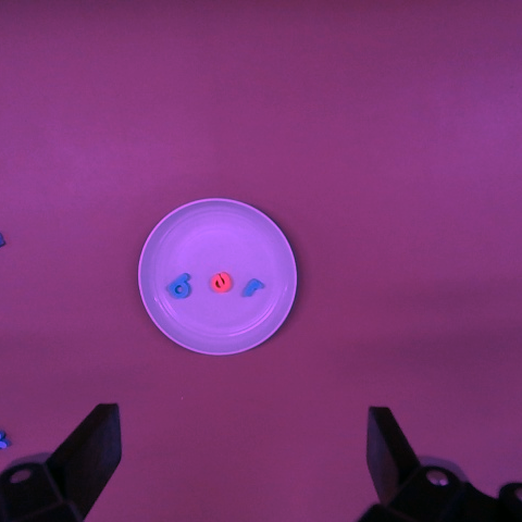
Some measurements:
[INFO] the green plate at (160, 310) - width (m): 0.200
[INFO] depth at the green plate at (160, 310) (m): 0.545
